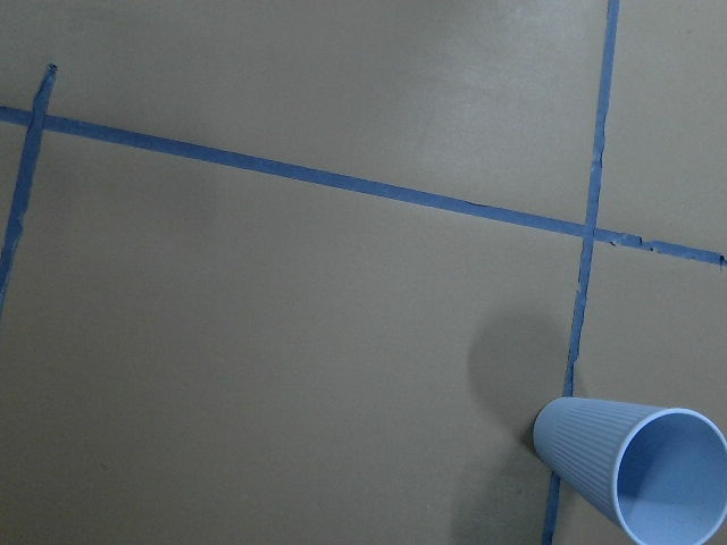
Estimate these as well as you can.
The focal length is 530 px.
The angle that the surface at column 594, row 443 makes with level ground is 84 deg.
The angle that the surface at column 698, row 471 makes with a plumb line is 6 deg.
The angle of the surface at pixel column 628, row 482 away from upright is 10 deg.
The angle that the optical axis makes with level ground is 78 deg.
